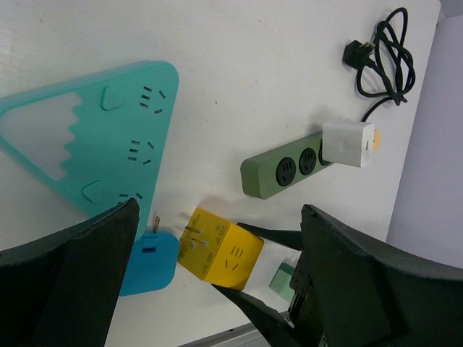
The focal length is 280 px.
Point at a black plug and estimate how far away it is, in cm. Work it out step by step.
Location: (356, 57)
Edges: (357, 69), (359, 42)
Apparent size = sqrt((359 - 357)^2 + (69 - 42)^2) = 27 px
Real size ≈ 3.9 cm
Distance from the camera = focal length * real size / apparent size = 280 * 3.9 / 27 = 40.4 cm
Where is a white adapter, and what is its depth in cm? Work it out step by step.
Location: (348, 140)
Edges: (323, 141), (373, 145)
Apparent size = sqrt((373 - 323)^2 + (145 - 141)^2) = 50 px
Real size ≈ 6.2 cm
Distance from the camera = focal length * real size / apparent size = 280 * 6.2 / 50 = 34.7 cm
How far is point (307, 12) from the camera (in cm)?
36.9
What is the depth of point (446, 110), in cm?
71.5
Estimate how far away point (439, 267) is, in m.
0.07
